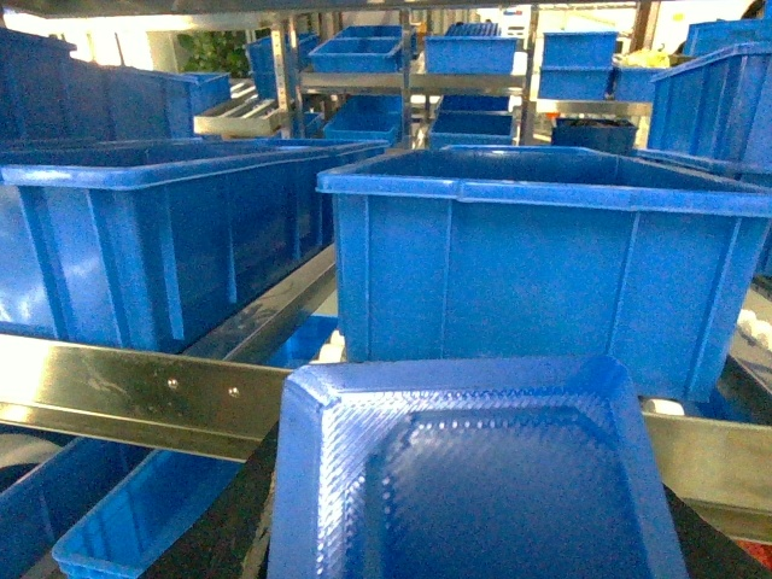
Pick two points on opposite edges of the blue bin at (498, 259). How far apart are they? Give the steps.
Actual size ≈ 31.5 cm
Edge pixels: (335, 241), (745, 288)
Apparent size = √((745 − 335)² + (288 − 241)²) = 413 px
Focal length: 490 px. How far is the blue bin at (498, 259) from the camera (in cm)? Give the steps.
Distance = focal length × actual size / apparent size = 490 × 31.5 / 413 = 37.4 cm
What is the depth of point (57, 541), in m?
0.79
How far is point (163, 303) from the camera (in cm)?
42.7
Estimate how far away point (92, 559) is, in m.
0.68
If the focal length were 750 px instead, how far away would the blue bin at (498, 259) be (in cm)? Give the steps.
Distance = focal length × actual size / apparent size = 750 × 31.5 / 413 = 57.2 cm
